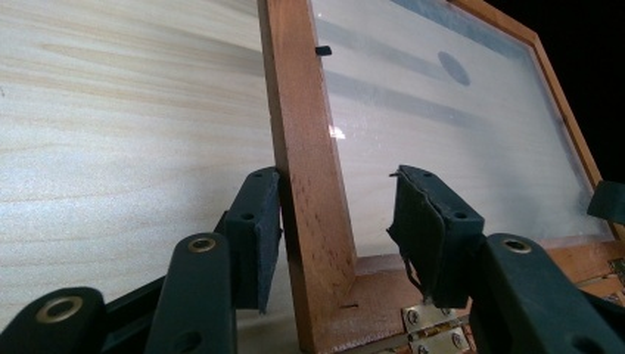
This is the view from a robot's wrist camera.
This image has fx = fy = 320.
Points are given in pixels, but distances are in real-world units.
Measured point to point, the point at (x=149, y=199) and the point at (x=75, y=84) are 6 cm apart.
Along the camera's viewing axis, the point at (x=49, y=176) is 11 cm out.
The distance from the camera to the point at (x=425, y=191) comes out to 9 cm.
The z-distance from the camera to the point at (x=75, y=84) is 13 cm.
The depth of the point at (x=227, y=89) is 17 cm.
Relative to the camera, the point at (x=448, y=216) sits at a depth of 7 cm.
